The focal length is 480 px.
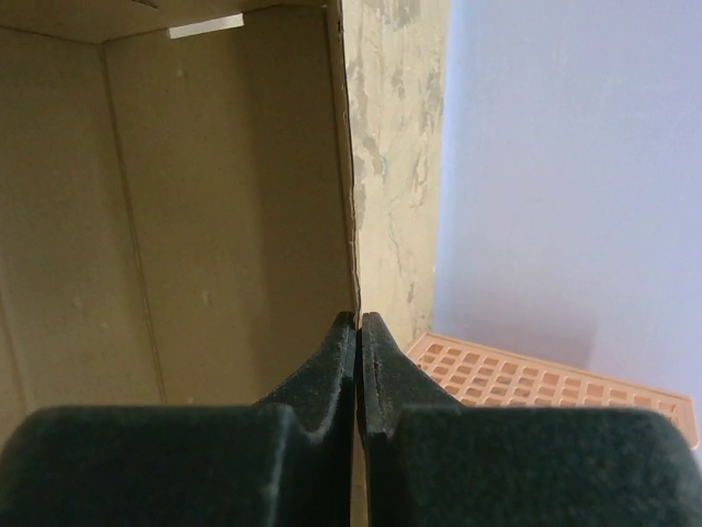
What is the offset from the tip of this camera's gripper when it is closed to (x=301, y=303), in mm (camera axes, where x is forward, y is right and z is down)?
(34, -21, -2)

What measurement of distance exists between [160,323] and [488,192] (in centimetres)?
41.7

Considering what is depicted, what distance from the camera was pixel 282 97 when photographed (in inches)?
6.62

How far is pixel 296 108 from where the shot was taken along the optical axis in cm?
16.7

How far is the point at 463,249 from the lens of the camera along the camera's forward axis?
576 millimetres

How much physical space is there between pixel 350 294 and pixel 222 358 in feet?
0.244

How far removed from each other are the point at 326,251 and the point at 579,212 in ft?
1.370

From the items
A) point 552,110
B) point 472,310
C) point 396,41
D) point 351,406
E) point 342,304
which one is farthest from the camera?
point 472,310

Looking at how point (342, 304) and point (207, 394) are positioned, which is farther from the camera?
point (207, 394)

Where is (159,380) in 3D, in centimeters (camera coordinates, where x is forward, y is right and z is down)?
(23.1, -9.3, 5.7)

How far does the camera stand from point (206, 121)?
0.603ft

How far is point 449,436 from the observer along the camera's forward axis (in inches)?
1.27

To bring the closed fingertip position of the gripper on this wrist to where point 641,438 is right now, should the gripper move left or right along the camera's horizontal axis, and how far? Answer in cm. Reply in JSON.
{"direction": "right", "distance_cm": 1.8}

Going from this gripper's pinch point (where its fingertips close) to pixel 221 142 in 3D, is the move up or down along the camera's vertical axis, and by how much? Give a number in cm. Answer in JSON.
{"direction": "up", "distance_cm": 6.4}

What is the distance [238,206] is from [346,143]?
53mm

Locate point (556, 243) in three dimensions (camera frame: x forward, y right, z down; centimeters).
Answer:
(52.2, 22.8, -2.3)

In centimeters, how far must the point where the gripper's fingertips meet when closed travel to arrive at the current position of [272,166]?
6.8

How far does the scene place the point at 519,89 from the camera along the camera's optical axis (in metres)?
0.494

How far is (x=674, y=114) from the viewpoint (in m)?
0.437

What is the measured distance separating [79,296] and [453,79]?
43.8cm

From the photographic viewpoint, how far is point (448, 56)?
494 mm

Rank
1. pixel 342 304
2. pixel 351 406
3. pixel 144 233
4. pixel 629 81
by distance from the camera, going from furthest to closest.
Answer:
pixel 629 81 → pixel 144 233 → pixel 342 304 → pixel 351 406

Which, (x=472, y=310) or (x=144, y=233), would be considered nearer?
(x=144, y=233)

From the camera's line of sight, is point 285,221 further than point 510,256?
No

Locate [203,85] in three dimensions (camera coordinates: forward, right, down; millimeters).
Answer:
(179, -55, -66)

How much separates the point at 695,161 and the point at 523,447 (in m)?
0.526

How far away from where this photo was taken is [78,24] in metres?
0.166
